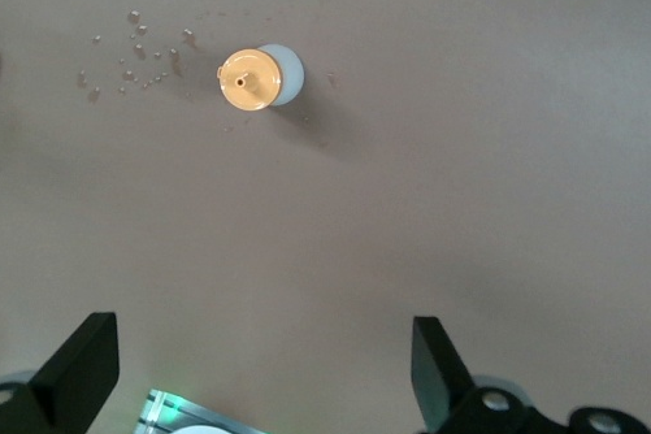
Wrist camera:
**Would you say the sauce bottle at (260, 77) is less than 45 centimetres from the gripper's fingertips?**
yes

